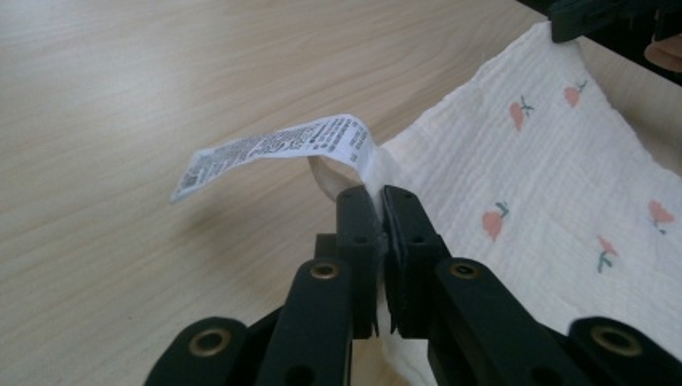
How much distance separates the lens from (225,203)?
0.17 meters

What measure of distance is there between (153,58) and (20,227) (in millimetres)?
137

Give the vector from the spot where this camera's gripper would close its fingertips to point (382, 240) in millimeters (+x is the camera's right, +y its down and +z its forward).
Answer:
(1, 5, -19)

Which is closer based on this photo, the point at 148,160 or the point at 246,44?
the point at 148,160

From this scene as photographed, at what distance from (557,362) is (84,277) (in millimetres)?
160

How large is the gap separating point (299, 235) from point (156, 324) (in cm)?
7.0

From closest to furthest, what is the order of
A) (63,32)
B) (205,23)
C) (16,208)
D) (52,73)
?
1. (16,208)
2. (52,73)
3. (63,32)
4. (205,23)

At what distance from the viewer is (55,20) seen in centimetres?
23.4

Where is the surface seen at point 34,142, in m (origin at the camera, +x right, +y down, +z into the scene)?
(-0.152, -0.025, 0.172)

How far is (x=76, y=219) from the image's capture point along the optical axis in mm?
152

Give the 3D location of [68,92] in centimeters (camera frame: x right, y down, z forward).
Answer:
(-15.5, -5.7, 19.7)

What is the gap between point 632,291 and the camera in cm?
19.4

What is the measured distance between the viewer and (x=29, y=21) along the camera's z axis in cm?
22.7

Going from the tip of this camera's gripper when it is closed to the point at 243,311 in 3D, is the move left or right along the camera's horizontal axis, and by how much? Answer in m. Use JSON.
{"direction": "left", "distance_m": 0.050}

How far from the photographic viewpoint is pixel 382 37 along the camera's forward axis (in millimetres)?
326

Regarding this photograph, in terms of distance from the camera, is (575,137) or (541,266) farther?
(575,137)

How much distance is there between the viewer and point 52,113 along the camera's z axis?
0.607 ft

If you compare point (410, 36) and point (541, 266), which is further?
point (410, 36)

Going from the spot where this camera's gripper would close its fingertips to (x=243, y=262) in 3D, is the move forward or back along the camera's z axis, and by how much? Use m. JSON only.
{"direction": "forward", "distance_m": 0.044}

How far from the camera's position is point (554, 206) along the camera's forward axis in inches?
8.44

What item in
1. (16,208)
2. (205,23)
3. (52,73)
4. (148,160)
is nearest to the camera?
(16,208)

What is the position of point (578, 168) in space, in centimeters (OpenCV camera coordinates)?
(16.2, -1.7, 23.8)

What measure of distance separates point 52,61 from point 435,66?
0.924 ft

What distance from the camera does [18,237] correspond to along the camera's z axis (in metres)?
0.14

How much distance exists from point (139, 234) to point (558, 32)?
11.74 inches

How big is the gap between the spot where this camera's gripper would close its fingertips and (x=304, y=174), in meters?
0.09

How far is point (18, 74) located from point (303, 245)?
19.1cm
